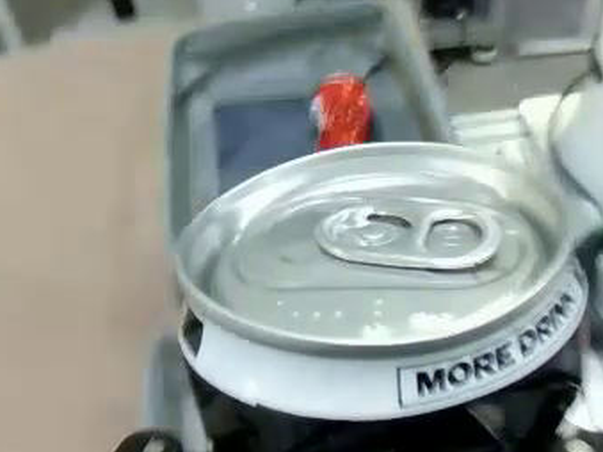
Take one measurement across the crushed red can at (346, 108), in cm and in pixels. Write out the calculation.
Actual span ≈ 5.4 cm
Endpoints: (311, 114), (371, 105)
Apparent span = √((371 - 311)² + (114 - 105)²) = 61 px
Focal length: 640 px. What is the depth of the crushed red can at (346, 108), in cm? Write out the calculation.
Distance = focal length · actual span / apparent span = 640 · 5.4 / 61 = 56.7 cm
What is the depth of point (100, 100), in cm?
67.9
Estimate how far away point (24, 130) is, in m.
0.66
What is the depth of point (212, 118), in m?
0.63
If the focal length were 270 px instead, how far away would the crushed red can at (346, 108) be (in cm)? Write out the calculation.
Distance = focal length · actual span / apparent span = 270 · 5.4 / 61 = 23.9 cm
